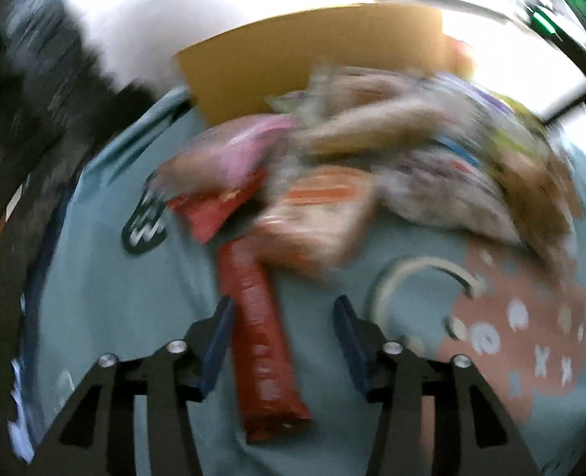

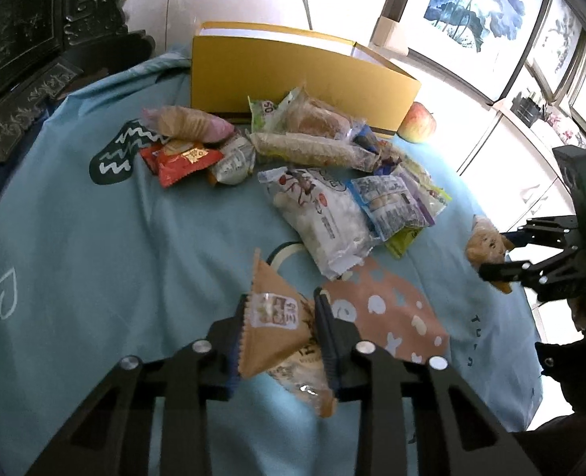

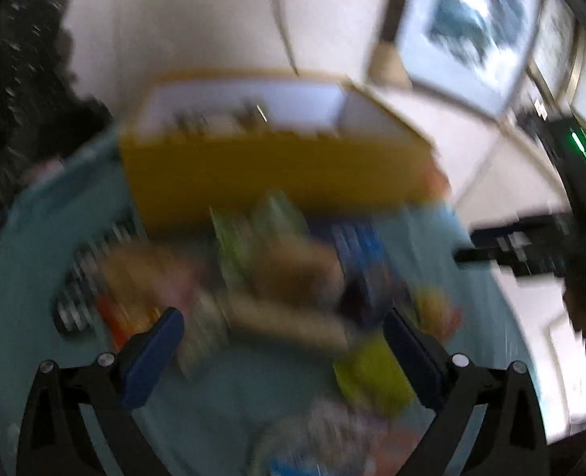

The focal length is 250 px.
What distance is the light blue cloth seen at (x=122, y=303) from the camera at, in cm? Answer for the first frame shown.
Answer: 15.8 cm.
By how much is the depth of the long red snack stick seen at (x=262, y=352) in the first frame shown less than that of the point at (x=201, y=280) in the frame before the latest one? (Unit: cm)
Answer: 6.3 cm.
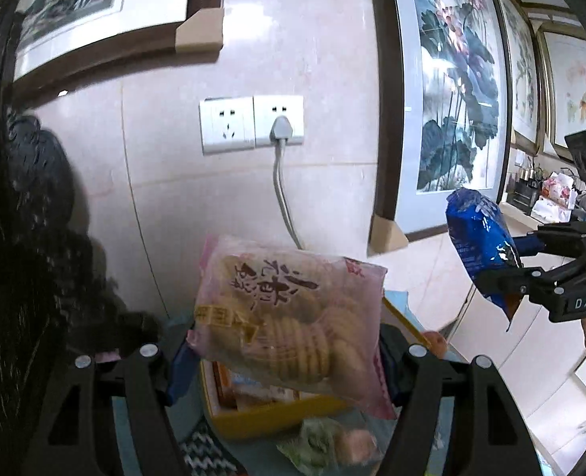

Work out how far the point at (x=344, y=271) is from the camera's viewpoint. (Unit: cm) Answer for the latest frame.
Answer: 9.1 cm.
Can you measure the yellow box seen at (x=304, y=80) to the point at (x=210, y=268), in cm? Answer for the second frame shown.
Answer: 24.6 cm.
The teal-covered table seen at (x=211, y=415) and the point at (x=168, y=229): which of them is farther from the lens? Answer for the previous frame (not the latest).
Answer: The point at (x=168, y=229).
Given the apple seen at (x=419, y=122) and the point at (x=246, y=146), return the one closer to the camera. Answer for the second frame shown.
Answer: The point at (x=246, y=146).
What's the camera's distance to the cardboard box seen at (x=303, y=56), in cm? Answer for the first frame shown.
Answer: 18.7 cm.
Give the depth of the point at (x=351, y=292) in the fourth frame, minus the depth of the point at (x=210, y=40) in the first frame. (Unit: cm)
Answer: -6.7 cm.
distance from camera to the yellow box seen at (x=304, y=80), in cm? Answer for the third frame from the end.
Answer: 25.8 cm.
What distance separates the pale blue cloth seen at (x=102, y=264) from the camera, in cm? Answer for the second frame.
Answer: 15.0 cm.
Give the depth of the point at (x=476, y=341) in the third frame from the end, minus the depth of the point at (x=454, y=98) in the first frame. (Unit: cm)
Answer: 5.9 cm.
